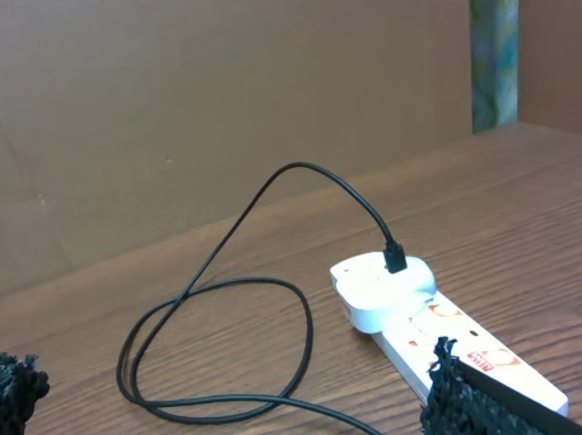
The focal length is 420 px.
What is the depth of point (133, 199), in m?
0.610
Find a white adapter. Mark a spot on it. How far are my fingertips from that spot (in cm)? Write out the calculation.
Where the fingertips would meet: pixel (233, 378), depth ≈ 9.5 cm
White adapter: pixel (383, 291), depth ≈ 30.1 cm
Ahead = object depth − fingertip depth = 30.1 − 9.5 = 20.6 cm
Right of the fingertips ≈ 10.9 cm
Down from the fingertips ≈ 1.2 cm
Total distance = √(ahead² + right² + down²) = √(20.6² + 10.9² + 1.2²) = 23.3 cm
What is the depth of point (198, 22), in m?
0.536
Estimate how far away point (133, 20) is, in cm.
52.4
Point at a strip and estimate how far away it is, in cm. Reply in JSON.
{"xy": [487, 360], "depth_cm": 25.9}
